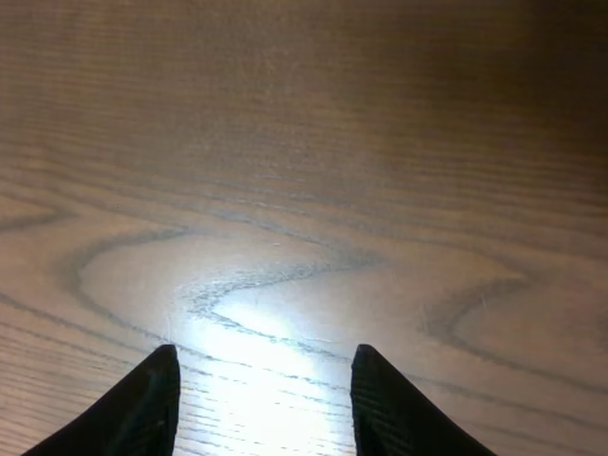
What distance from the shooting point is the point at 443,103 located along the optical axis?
9.01 inches

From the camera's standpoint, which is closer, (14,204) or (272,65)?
(272,65)

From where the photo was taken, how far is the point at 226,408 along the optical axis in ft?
0.847

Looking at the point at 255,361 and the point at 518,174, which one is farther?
the point at 255,361

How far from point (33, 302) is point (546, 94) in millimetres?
334

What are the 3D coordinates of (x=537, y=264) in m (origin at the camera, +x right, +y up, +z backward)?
(0.126, -0.019, -0.233)

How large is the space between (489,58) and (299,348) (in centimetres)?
19.3

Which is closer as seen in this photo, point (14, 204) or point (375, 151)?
point (375, 151)

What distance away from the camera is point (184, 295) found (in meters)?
0.253

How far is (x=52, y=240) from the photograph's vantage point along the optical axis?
257 millimetres

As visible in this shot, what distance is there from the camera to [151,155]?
0.804ft

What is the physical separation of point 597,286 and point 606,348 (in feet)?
0.113

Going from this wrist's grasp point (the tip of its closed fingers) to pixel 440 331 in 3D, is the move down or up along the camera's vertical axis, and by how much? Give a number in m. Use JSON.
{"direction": "down", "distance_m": 0.024}

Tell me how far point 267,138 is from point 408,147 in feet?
0.259

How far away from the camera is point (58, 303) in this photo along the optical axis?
10.28 inches

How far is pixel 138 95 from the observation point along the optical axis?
242mm

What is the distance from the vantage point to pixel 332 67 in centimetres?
23.1

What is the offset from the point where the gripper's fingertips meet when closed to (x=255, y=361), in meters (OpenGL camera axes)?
(-0.021, -0.048, -0.159)

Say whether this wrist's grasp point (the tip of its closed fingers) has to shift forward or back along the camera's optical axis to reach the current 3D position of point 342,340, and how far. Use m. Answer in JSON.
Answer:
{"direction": "forward", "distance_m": 0.152}

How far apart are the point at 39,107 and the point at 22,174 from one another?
4.6cm

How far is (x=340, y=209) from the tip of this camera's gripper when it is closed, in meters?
0.154

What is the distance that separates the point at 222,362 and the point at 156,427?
185mm

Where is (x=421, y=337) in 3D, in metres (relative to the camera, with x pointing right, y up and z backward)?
(0.067, -0.063, -0.243)

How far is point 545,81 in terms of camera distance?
0.224 meters

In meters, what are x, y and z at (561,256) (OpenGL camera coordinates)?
(0.137, -0.015, -0.232)
